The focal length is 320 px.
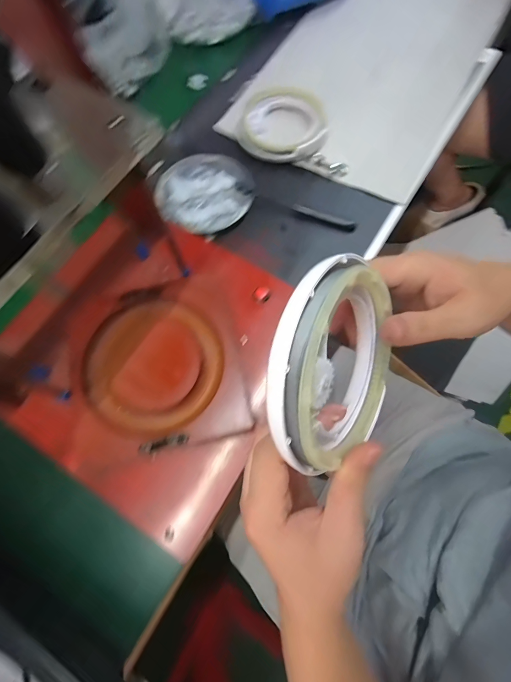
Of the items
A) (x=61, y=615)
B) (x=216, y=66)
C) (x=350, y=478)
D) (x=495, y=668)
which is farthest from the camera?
(x=216, y=66)

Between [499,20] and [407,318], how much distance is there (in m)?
0.706

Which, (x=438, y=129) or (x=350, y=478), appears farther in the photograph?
(x=438, y=129)

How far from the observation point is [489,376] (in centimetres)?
71.0

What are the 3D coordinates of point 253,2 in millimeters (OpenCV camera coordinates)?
(-3, -586, 552)

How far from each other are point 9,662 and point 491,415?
4.226ft

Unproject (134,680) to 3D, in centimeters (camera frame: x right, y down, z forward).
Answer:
(-16.0, 44.8, 41.9)

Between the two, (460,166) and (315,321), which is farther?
(460,166)

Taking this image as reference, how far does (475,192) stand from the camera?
1.013 meters

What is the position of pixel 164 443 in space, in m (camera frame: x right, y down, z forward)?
(-0.082, 0.091, 0.284)

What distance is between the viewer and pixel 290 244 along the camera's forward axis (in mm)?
419

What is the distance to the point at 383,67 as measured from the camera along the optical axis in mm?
663

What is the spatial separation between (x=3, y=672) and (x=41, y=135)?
1.203 ft

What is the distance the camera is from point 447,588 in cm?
29.4

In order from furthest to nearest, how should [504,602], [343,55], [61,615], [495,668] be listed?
1. [343,55]
2. [61,615]
3. [504,602]
4. [495,668]

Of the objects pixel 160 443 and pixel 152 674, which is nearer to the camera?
pixel 160 443

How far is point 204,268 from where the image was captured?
0.350 meters

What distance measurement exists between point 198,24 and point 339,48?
1.048 ft

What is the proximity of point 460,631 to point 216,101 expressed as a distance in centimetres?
82.6

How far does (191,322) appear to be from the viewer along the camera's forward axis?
315mm

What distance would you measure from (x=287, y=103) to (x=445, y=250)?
0.663m

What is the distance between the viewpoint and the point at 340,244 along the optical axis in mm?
436

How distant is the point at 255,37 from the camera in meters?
0.591
